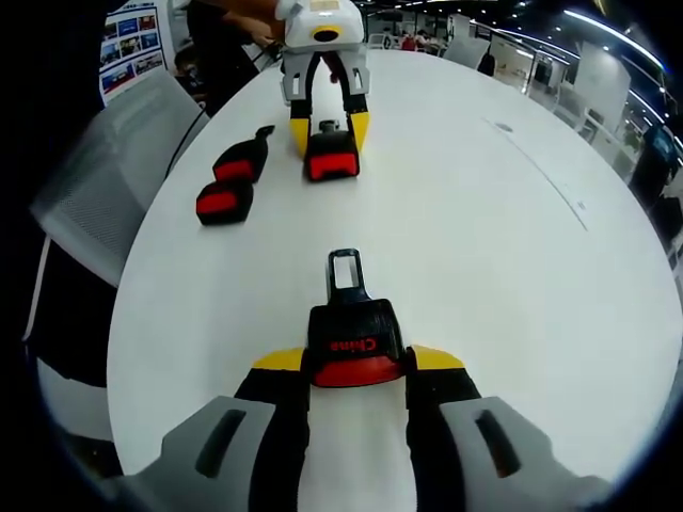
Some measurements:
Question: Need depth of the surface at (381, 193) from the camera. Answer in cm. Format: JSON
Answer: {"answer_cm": 20.9}

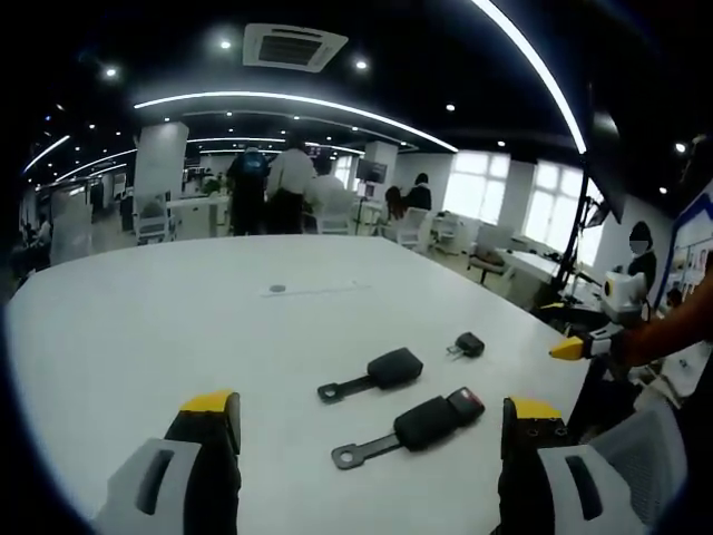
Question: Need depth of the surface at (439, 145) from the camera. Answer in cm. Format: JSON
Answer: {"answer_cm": 520.0}

